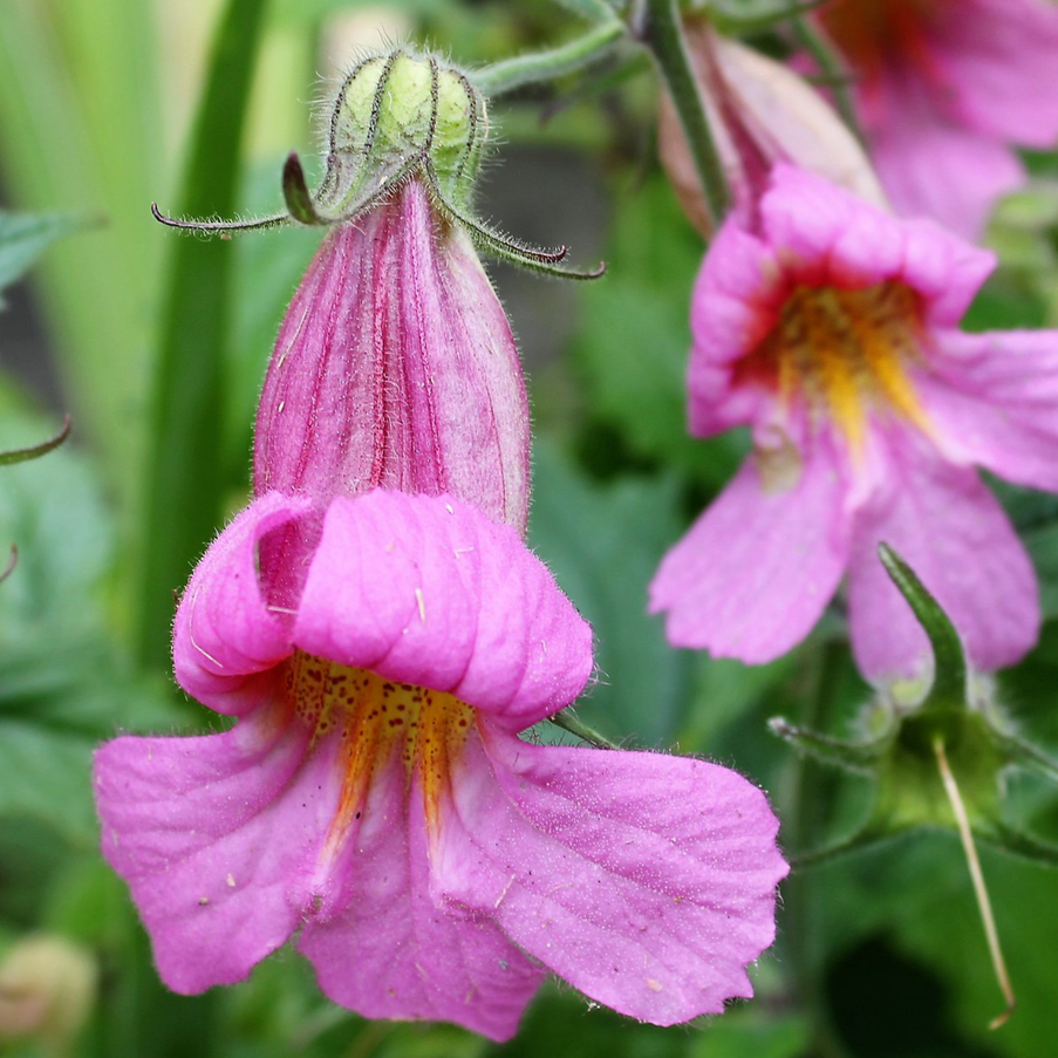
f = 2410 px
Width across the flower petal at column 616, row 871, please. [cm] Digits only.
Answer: 1.7
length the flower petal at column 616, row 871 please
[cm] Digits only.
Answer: 2.4
